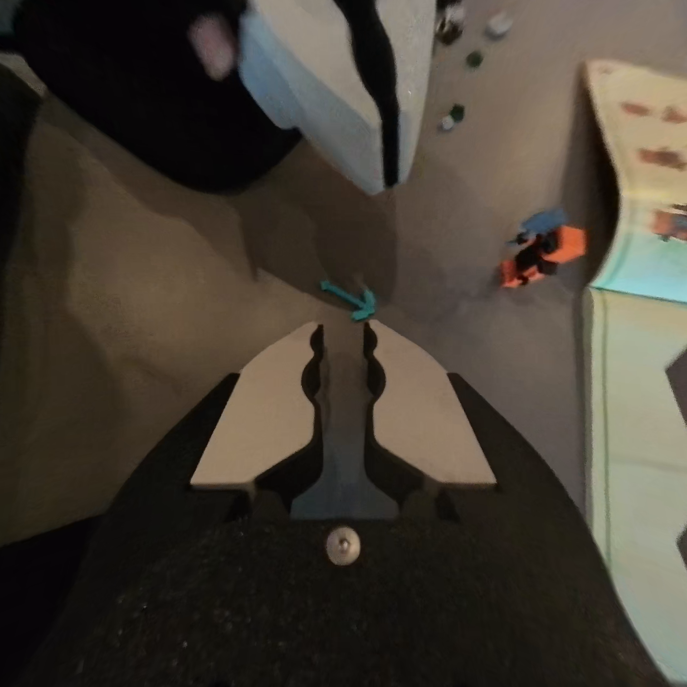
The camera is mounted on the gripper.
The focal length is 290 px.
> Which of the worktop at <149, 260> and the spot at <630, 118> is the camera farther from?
The spot at <630, 118>.
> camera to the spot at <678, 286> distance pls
17.2 centimetres.
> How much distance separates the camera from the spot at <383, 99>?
9.2 centimetres.
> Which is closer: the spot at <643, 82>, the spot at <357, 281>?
The spot at <357, 281>.
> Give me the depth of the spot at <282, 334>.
16.5 centimetres.
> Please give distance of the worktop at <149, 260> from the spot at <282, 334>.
9.0 centimetres.
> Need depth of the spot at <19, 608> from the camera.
11.8 centimetres.
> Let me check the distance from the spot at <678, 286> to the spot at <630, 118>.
12.0 centimetres.
